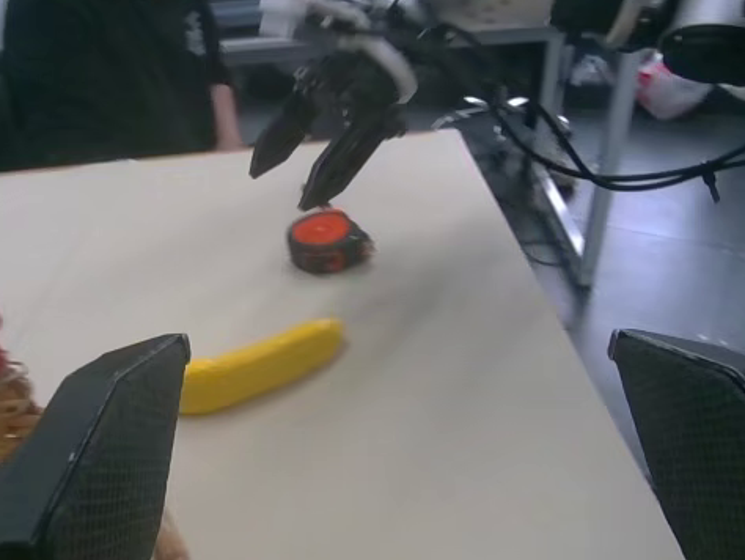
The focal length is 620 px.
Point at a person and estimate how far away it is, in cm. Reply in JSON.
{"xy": [118, 38], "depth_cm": 94.2}
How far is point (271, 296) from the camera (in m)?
0.482
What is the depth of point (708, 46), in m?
0.338
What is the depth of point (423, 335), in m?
0.427
